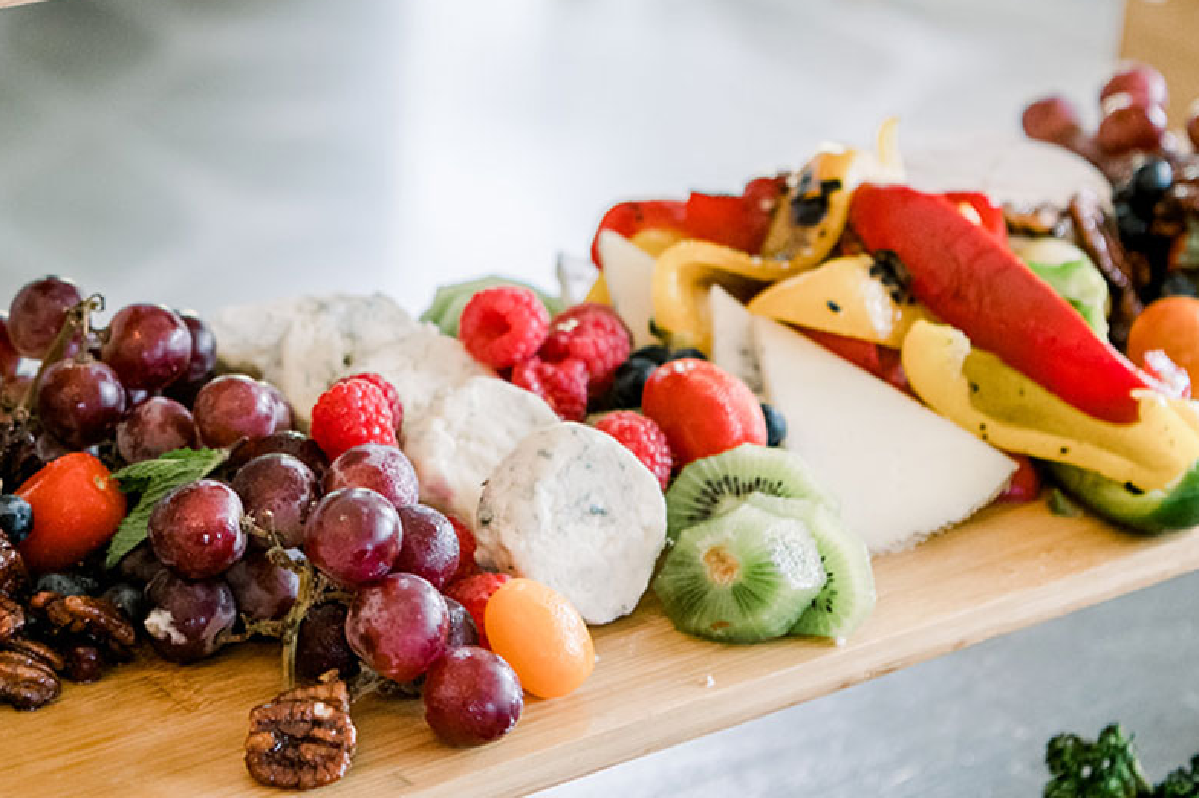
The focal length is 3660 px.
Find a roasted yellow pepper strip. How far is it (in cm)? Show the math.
Pixel: (1049, 415)
Edges: (901, 363), (1195, 460)
Size in the image = √((1195 - 901)² + (460 - 363)²) = 310 px
Real size ≈ 8.7 cm
Depth = focal length × real size / size in the image = 3660 × 8.7 / 310 = 102.7 cm
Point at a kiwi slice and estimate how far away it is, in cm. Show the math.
Pixel: (739, 575)
Edges: (656, 593), (817, 557)
Size in the image = √((817 - 656)² + (593 - 557)²) = 165 px
Real size ≈ 4.3 cm
Depth = focal length × real size / size in the image = 3660 × 4.3 / 165 = 95.4 cm
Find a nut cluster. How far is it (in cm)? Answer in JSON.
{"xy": [9, 615], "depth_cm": 93.5}
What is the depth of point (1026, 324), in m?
1.02
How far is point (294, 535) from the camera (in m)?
0.94
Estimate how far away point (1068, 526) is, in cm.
103.6
